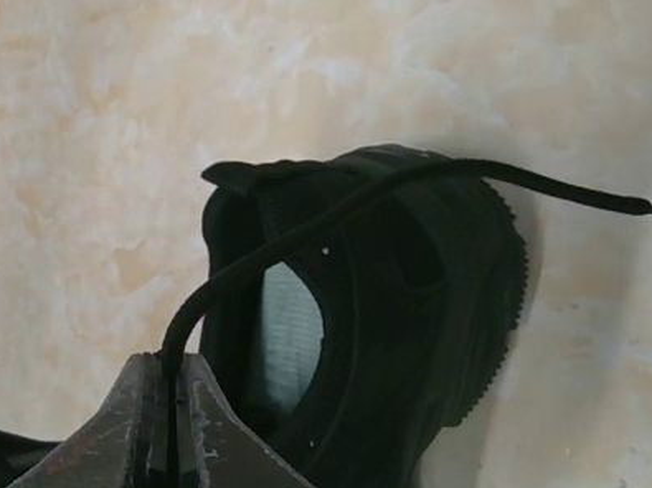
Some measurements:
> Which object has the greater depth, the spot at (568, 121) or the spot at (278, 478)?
the spot at (568, 121)
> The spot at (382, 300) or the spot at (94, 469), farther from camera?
the spot at (382, 300)
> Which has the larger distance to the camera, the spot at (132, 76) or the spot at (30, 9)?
the spot at (30, 9)
